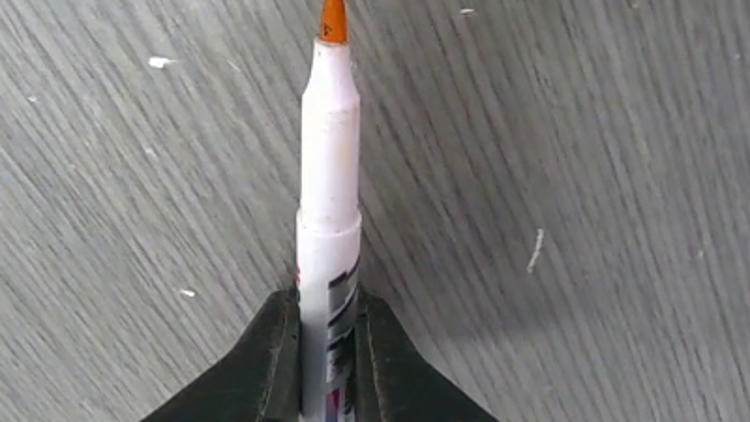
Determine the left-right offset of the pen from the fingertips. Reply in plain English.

Close to 0.1 centimetres to the right.

